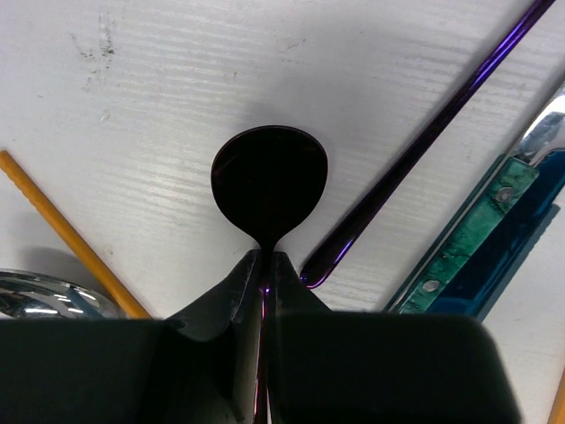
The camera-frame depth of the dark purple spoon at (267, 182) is 5 inches.
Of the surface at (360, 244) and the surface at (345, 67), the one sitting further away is the surface at (360, 244).
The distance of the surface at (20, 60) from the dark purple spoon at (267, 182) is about 3 inches.
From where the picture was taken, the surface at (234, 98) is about 5 inches away.
